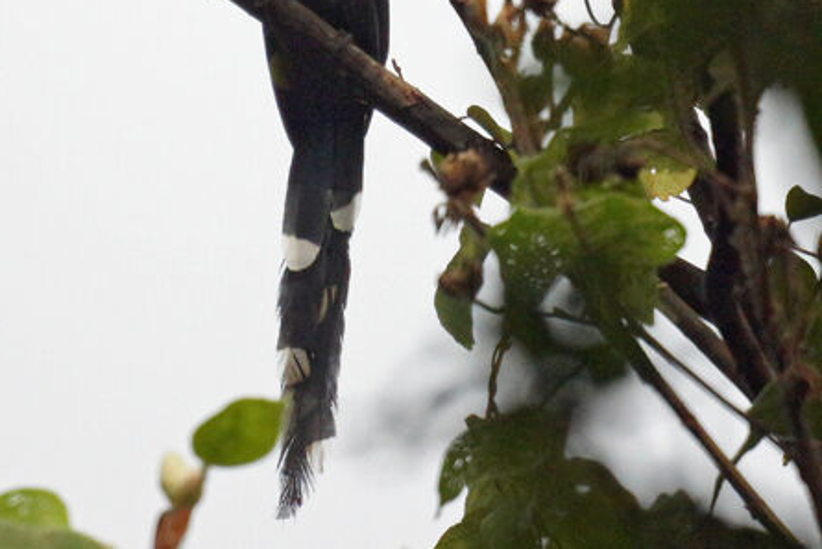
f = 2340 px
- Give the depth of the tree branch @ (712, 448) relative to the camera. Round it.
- The depth is 1.39m.
